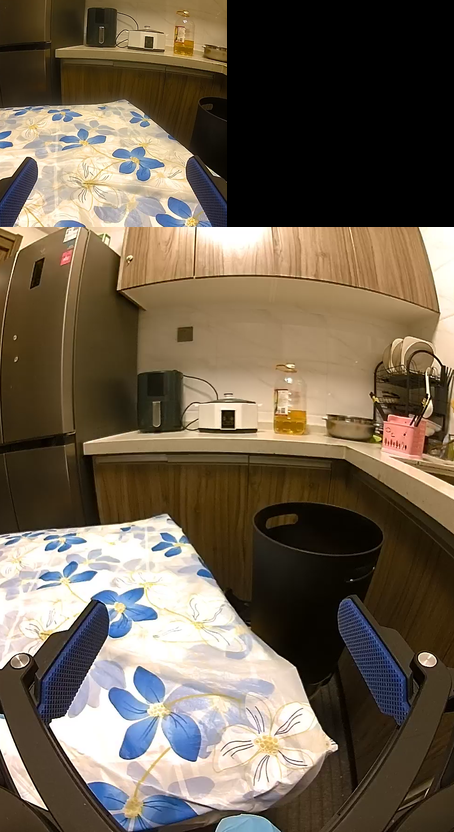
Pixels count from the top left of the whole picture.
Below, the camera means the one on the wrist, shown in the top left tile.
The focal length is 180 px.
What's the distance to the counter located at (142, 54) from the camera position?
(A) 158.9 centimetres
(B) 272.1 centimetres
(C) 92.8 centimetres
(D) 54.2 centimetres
(C) 92.8 centimetres
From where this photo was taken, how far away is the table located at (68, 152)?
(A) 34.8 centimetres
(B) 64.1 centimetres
(A) 34.8 centimetres
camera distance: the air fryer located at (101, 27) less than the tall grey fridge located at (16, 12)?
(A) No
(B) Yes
(A) No
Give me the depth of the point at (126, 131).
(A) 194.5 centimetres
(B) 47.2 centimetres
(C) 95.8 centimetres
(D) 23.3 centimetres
(B) 47.2 centimetres
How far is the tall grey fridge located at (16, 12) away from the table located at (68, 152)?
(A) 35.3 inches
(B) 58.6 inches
(A) 35.3 inches
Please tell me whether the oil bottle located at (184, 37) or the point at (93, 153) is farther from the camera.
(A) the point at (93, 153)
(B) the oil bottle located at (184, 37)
(B) the oil bottle located at (184, 37)
